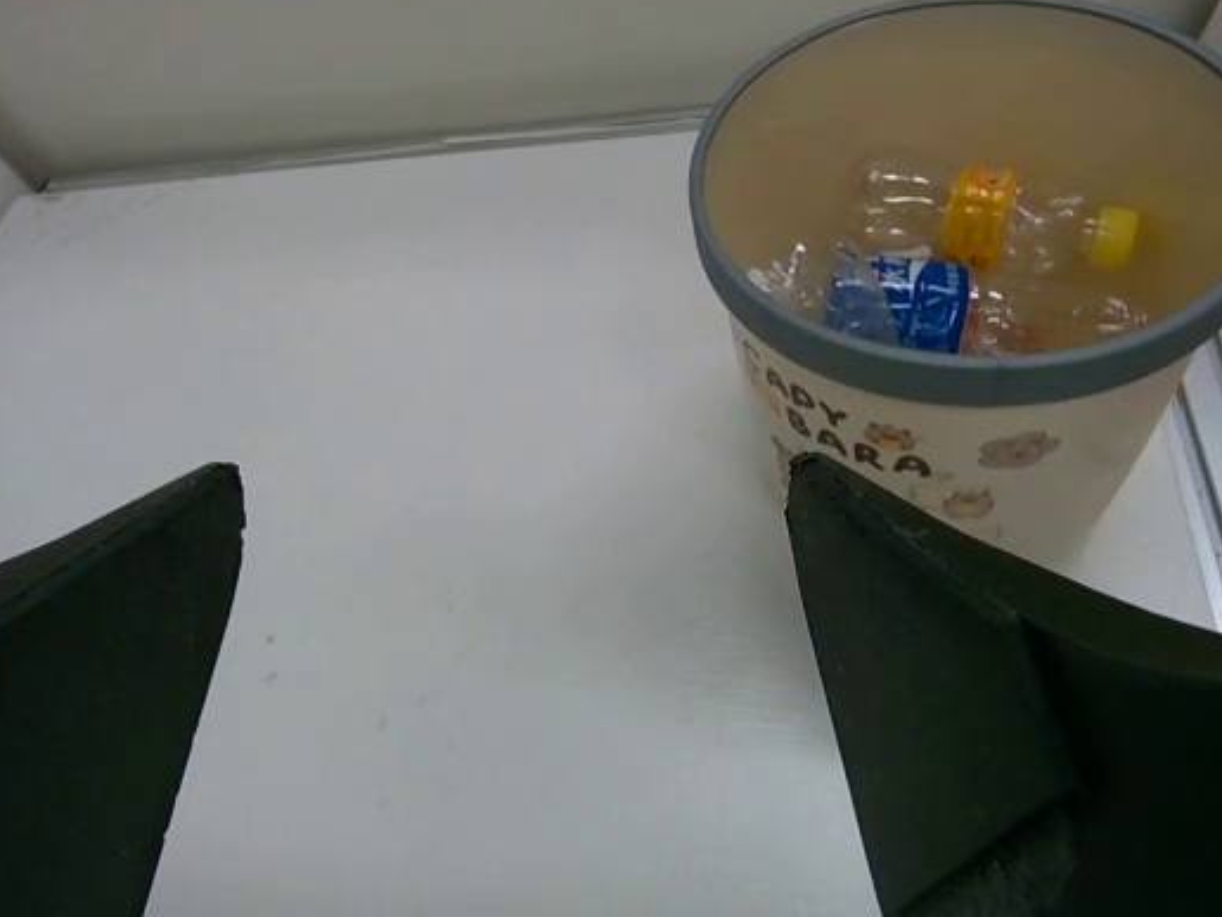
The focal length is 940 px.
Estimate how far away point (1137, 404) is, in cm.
37.4
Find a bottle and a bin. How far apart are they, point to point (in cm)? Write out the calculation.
Bottle: pixel (986, 219), depth ≈ 48.9 cm
Bin: pixel (1088, 98), depth ≈ 46.0 cm
Difference in the image plane ≈ 6.8 cm
Depth difference = 48.9 - 46.0 = 2.9 cm
Total distance = √(difference in the image plane² + depth difference²) = √(6.8² + 2.9²) = 7.4 cm
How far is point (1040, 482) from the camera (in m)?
0.416
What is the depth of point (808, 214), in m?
0.545
